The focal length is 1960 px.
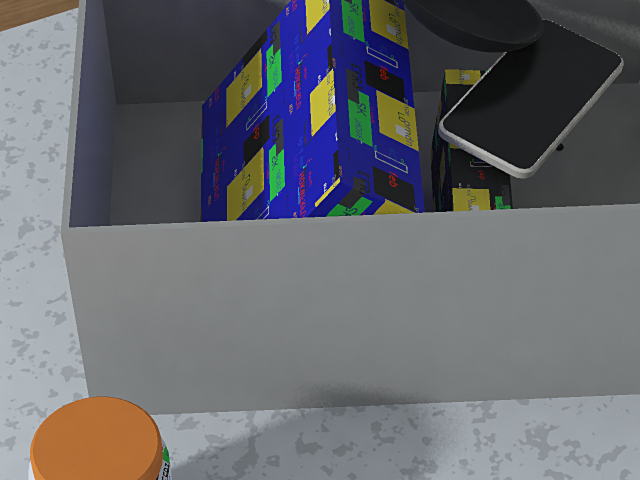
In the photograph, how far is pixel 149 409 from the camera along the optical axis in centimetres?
125.3

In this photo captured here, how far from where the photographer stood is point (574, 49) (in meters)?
1.315

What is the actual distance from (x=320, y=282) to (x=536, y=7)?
340 millimetres

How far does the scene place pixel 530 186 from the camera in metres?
1.389

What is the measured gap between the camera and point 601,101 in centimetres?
144.9

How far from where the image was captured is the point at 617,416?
49.09 inches

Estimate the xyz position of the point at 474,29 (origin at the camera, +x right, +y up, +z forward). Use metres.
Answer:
(0.104, 0.142, 1.316)

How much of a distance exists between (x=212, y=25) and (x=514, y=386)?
357 mm

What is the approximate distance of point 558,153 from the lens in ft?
4.631

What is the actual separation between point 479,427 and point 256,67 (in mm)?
295

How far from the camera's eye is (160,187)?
1397 mm

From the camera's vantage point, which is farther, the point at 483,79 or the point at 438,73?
the point at 438,73

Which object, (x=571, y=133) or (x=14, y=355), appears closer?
(x=14, y=355)

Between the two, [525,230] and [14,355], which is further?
[14,355]

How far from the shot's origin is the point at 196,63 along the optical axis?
1433 millimetres

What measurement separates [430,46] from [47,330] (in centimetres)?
35.3

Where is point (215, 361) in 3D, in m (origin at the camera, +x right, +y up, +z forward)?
(-0.065, -0.076, 1.221)
